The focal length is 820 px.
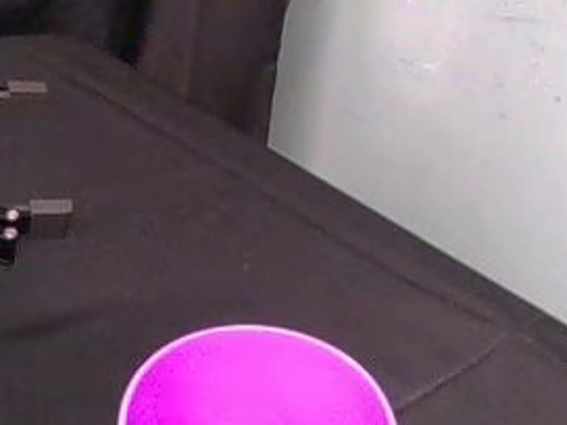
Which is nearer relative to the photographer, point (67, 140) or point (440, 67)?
point (67, 140)

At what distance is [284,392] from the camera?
18.8 cm

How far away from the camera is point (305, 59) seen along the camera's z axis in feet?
3.278

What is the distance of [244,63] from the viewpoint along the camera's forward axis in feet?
2.822

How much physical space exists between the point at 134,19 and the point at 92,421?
58.9 cm

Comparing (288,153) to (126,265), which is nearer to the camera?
(126,265)

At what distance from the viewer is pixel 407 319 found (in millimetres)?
484

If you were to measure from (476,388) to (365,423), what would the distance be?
0.278 metres

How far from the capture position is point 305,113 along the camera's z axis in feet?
3.355

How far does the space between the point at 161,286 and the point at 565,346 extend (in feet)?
0.764

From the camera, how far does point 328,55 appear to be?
3.180 feet

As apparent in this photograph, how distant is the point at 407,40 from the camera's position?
876mm

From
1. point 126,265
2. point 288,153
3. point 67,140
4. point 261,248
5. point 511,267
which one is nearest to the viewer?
point 126,265

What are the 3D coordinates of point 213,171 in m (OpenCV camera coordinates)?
(-0.053, -0.030, 0.614)

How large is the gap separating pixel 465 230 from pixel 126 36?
41.6 cm

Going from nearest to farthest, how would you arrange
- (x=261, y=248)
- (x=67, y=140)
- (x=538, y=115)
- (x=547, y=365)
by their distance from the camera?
(x=547, y=365) → (x=261, y=248) → (x=67, y=140) → (x=538, y=115)

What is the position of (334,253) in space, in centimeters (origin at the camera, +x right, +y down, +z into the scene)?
(3.2, 2.6, 53.8)

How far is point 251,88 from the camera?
85.4 cm

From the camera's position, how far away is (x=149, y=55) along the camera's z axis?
0.913m

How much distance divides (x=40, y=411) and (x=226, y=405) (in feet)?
0.732

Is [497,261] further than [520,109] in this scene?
Yes

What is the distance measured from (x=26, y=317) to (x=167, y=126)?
0.274 metres

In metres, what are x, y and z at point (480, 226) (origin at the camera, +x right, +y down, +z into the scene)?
(0.199, 0.014, 0.863)
